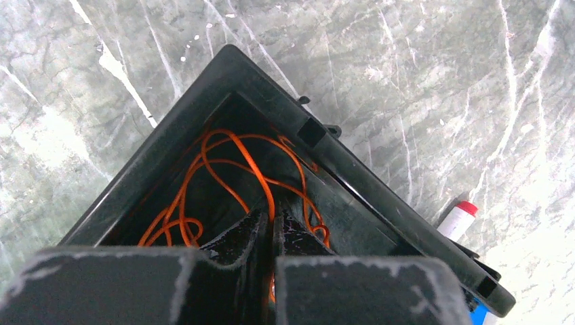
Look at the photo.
From where the picture was taken, the spot at pixel 273,147 is about 16.2 cm away.
From where the picture was taken, the spot at pixel 420,26 is about 16.9 cm away.
From where the picture was taken, the spot at pixel 47,223 is about 15.4 cm away.
From where the picture was taken, the spot at pixel 67,202 is about 15.4 cm away.
From where the picture was taken, the spot at pixel 255,100 is about 8.4 cm away.
